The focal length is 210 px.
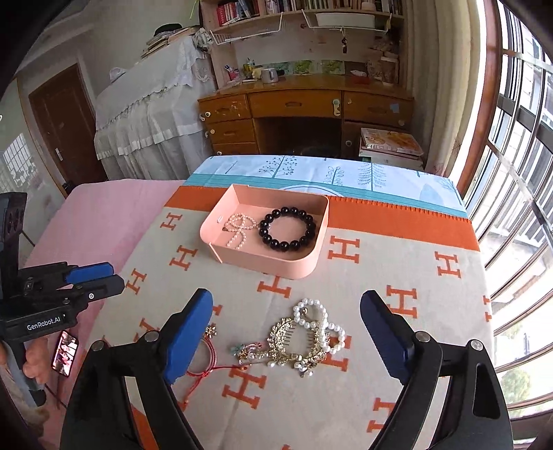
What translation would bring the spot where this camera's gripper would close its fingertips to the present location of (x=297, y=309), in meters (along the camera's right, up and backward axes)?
(0.014, -0.057, -0.139)

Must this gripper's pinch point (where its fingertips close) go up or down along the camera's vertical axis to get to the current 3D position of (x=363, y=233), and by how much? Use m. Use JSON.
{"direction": "up", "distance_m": 0.044}

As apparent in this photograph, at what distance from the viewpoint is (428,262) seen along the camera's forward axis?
0.912ft

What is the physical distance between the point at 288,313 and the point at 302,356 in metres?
0.06

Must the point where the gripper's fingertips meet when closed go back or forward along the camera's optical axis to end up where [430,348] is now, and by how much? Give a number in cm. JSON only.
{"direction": "back", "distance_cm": 6.9}

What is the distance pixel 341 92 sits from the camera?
2.652ft

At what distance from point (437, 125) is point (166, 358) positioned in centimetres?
78.0

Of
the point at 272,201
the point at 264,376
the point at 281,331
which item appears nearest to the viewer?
the point at 264,376

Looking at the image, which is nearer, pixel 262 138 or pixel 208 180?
pixel 208 180

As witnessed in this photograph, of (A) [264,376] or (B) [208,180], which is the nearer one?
(A) [264,376]

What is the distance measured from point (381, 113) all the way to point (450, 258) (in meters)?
0.86

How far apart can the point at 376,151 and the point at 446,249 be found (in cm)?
58.1

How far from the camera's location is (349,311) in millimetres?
257

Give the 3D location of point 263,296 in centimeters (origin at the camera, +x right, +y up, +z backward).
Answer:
(-3.2, -8.1, -28.9)

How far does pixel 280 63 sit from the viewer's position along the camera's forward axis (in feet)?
3.75

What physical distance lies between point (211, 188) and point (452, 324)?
1.774 ft

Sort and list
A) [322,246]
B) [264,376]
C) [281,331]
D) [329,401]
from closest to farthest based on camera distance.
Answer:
[329,401], [264,376], [281,331], [322,246]

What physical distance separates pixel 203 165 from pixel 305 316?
1.661 feet

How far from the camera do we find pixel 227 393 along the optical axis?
8.08 inches

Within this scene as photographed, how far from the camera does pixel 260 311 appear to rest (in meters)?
0.28

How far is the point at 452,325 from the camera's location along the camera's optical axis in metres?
0.21

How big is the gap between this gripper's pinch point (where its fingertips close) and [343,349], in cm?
15.5

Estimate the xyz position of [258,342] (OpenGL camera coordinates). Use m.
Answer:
(-0.035, -0.133, -0.246)

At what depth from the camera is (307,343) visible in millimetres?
238

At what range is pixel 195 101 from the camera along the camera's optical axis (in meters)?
1.09

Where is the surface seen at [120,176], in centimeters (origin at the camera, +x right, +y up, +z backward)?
(-174.4, 65.4, -165.0)

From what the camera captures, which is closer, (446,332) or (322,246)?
(446,332)
